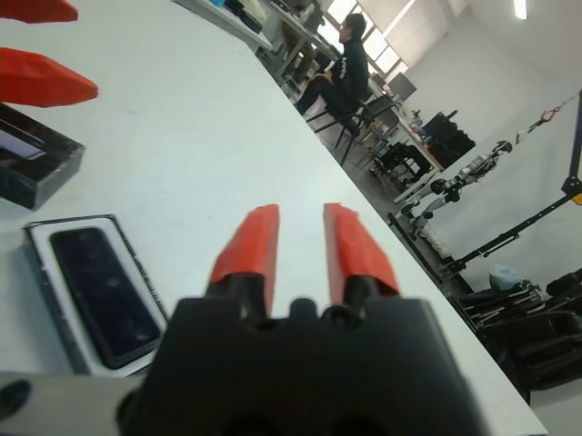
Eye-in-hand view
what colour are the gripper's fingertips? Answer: orange-red
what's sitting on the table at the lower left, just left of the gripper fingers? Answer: It's a white box-like object with a dark rounded rectangle on its top, possibly a phone box.
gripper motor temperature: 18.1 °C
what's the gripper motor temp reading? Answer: 18.1 °C
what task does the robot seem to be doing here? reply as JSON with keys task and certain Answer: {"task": "possibly reaching for or handling small boxes on a white table", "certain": false}
how far away is the seated person near [340, 68] from the camera in this shot
Roughly is fine. Reply in plain English. Answer: Looks like 2.8 m.
